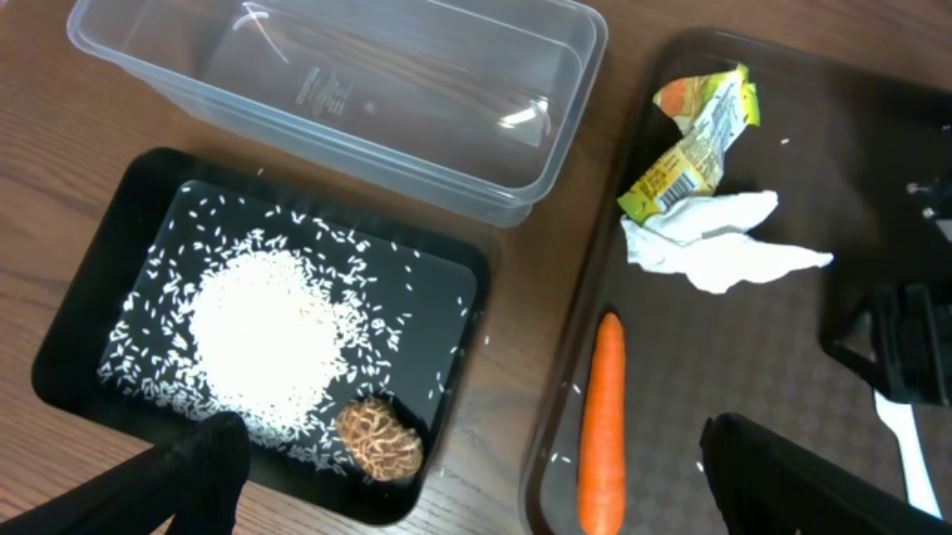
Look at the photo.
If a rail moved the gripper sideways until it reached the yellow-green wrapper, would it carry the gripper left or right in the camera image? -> Right.
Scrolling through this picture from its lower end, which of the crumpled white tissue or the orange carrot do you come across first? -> The orange carrot.
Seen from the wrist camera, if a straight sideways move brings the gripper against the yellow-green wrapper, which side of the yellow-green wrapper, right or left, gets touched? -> Left.
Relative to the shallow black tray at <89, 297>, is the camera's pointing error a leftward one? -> No.
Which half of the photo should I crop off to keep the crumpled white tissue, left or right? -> Left.
